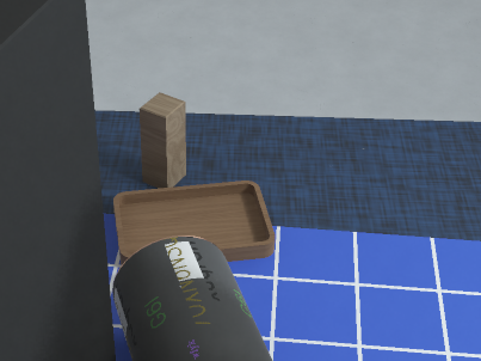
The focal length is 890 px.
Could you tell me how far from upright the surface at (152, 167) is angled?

0°.

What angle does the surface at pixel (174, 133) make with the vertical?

0°.

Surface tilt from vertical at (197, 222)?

90°.

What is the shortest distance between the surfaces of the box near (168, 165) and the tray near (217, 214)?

9 millimeters.

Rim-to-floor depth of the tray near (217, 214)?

8 millimeters.

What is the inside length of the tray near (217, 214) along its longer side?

91 millimeters.

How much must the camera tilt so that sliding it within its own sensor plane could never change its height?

52°.

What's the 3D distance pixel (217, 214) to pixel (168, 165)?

47 millimeters.

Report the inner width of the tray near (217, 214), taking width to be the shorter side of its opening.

58 millimeters.

